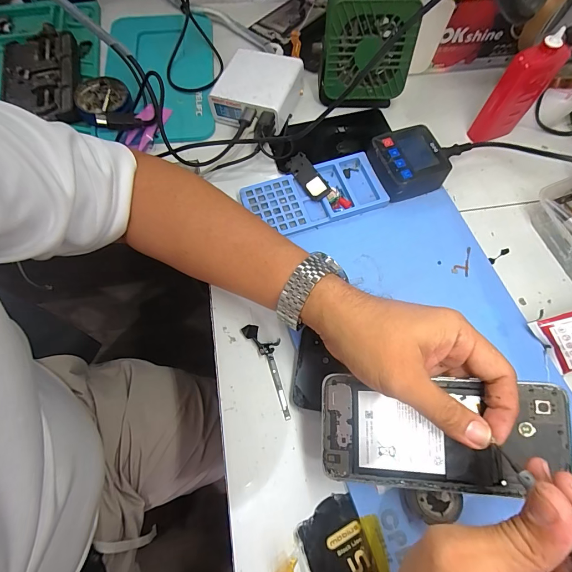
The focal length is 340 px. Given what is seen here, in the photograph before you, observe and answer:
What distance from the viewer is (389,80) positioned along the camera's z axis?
39.4 centimetres

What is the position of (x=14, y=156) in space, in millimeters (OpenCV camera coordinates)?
(-175, -84, 217)

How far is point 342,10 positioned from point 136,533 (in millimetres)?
647

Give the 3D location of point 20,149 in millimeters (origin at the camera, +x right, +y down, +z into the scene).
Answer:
(-174, -89, 220)

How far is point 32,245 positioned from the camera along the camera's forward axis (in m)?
0.25

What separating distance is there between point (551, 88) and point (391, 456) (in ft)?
1.45

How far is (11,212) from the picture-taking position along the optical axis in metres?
0.22

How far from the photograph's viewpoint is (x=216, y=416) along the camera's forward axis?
46.9 centimetres

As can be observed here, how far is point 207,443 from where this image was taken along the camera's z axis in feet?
1.50

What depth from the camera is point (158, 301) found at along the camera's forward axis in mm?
1134

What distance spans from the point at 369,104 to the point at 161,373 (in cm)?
45.9

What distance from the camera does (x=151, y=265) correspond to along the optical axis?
1135mm

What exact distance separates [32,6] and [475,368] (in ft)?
2.38

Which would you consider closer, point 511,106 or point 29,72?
point 511,106

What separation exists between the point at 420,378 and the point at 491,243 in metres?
0.23

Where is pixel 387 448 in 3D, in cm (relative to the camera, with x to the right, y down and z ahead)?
(7.4, 11.8, 24.5)

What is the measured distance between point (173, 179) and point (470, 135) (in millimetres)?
362

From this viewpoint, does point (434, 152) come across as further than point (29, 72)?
No

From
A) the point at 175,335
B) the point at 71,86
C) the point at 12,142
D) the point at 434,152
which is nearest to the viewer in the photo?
the point at 12,142

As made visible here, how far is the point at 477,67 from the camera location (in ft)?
1.50

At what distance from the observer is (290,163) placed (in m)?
0.38

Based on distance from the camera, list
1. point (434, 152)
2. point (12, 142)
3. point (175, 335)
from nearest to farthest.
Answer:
point (12, 142)
point (434, 152)
point (175, 335)

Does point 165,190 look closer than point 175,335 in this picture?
Yes
